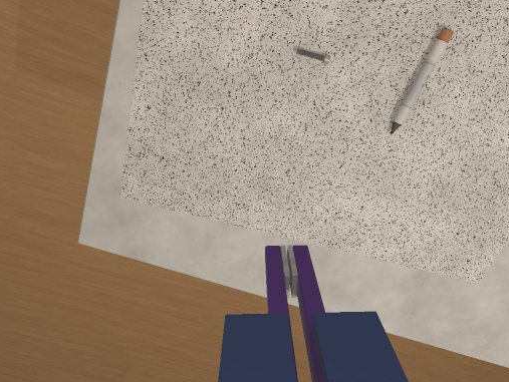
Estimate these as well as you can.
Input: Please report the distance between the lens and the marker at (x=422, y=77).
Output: 36.7 cm
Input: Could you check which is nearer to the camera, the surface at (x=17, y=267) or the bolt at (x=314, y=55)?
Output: the bolt at (x=314, y=55)
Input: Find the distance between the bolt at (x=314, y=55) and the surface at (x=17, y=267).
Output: 180.7 cm
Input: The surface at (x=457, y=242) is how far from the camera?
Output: 46.5 cm
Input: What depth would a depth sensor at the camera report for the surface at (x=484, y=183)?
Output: 42.9 cm
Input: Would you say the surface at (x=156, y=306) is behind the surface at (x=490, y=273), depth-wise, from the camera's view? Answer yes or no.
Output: yes
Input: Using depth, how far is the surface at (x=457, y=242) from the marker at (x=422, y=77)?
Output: 23.6 cm
